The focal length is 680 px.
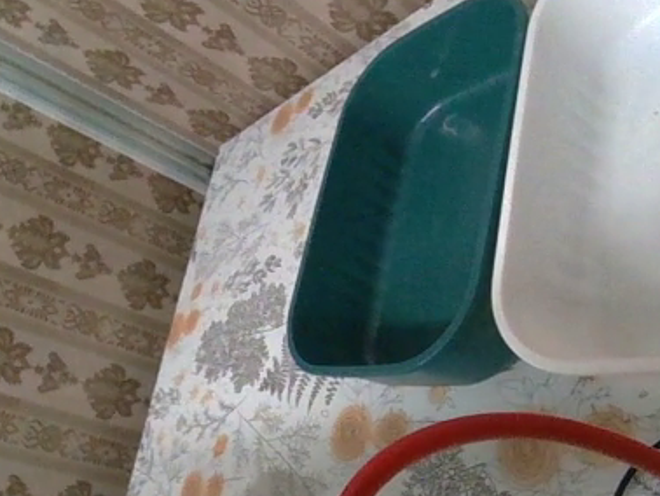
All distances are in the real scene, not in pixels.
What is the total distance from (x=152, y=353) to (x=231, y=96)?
0.328 meters

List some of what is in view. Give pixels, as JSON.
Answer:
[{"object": "red cable", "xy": [538, 430]}]

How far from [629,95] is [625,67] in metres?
0.019

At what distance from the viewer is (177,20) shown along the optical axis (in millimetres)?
717

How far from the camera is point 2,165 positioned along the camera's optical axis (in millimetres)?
789

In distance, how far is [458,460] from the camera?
38.1 cm

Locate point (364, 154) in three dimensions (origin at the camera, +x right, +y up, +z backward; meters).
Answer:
(0.025, 0.068, -0.511)

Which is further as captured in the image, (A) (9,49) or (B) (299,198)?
(A) (9,49)

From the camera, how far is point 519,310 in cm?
31.9

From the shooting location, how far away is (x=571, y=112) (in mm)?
382

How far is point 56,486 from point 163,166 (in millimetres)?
419

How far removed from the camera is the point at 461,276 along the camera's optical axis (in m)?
0.436

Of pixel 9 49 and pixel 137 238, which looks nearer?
pixel 9 49

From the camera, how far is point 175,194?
3.024 ft

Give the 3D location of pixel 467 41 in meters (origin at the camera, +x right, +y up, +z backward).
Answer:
(0.091, 0.136, -0.467)

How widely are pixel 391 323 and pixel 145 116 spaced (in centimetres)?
54.3

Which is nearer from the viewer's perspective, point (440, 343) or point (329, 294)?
point (440, 343)

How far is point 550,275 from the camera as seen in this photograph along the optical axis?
13.51 inches
